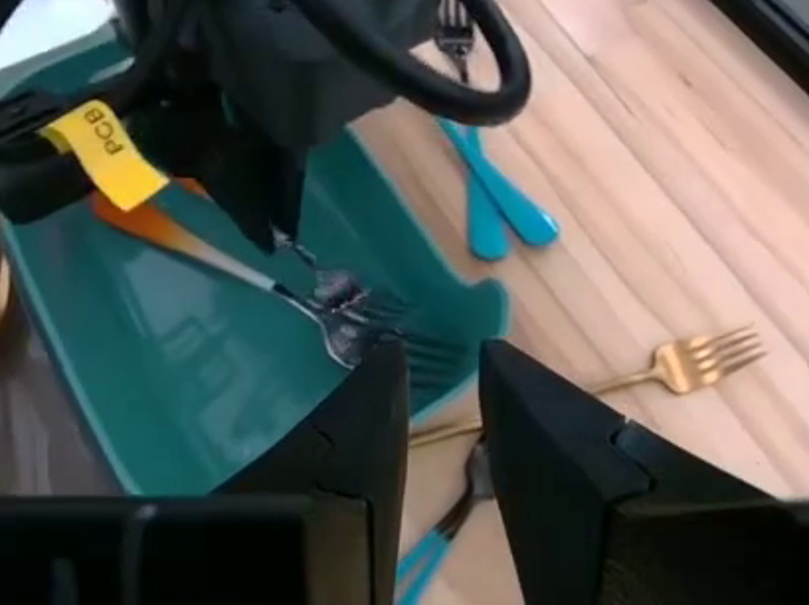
If a zoomed-in crop is centered on the gold fork located at (693, 364) and I want it on the orange handle located at (165, 222) instead, which way do I slide the crop, left or right? Answer: left
Sweeping a sheet leftward across the whole view, which ends up covered first: the gold fork located at (693, 364) or the orange handle located at (165, 222)? Answer: the gold fork
Scanning the photo from top to bottom, which of the orange handle located at (165, 222) or the gold fork located at (693, 364) would you reach last? Answer: the gold fork
